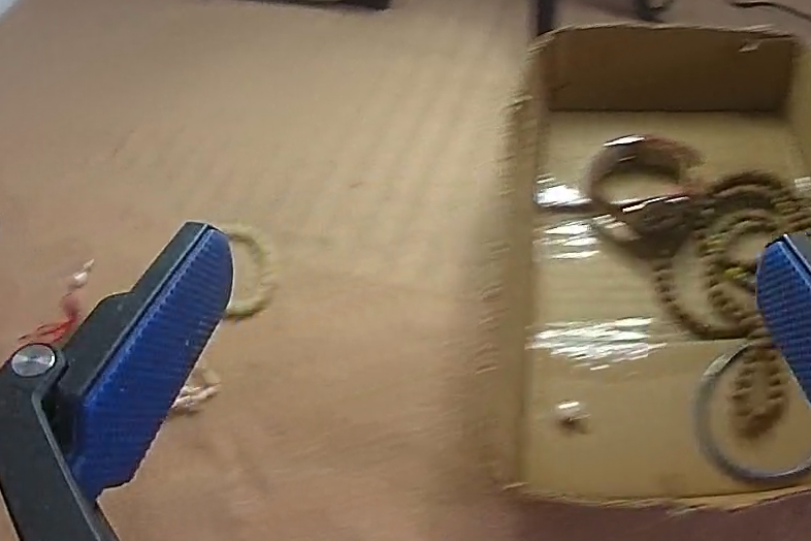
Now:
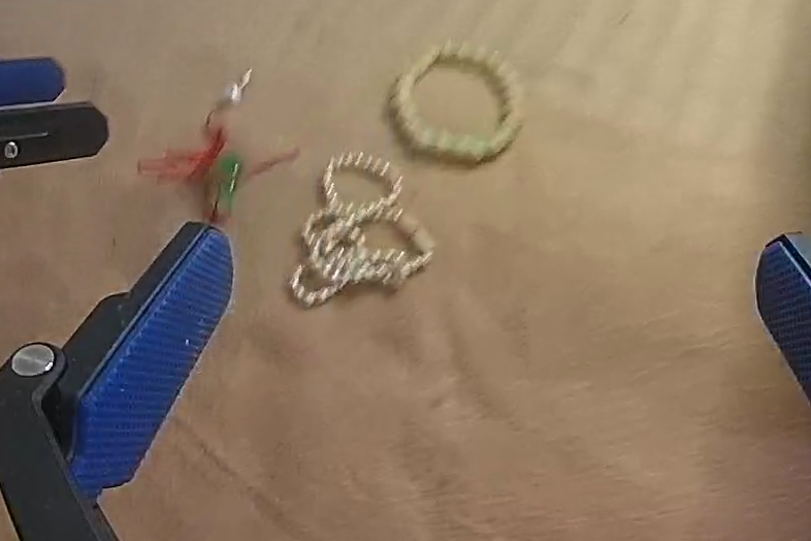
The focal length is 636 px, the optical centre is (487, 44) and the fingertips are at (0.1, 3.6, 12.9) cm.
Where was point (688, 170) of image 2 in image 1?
[403, 305]
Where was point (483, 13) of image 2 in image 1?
[251, 193]
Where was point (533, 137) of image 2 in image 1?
[285, 293]
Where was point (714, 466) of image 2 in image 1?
[431, 526]
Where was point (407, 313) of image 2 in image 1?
[204, 427]
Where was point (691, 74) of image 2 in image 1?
[409, 224]
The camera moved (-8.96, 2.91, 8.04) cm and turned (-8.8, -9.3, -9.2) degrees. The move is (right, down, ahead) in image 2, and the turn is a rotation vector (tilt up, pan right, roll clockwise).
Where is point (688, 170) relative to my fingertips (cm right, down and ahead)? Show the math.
Match in image 1: (403, 305)
Lens distortion: too large to triangulate
Estimated depth: about 24.1 cm
Right of the camera: about 8.0 cm
Down from the camera: about 5.0 cm
From the fingertips = (right, down, depth) - fingertips = (8.0, 5.0, 24.1) - (0.1, 3.6, 12.9) = (7.9, 1.4, 11.2) cm
Between the fingers? no
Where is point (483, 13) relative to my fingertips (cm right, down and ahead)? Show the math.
Match in image 1: (251, 193)
Lens distortion: too large to triangulate
Estimated depth: about 31.4 cm
Right of the camera = (x - centre x) * depth / focal length = (483 - 487) * 31.4 / 636 = -0.2 cm
Down from the camera = (y - centre y) * depth / focal length = (13 - 44) * 31.4 / 636 = -1.5 cm
From the fingertips = (right, down, depth) - fingertips = (-0.2, -1.5, 31.4) - (0.1, 3.6, 12.9) = (-0.3, -5.1, 18.5) cm
Between the fingers? no
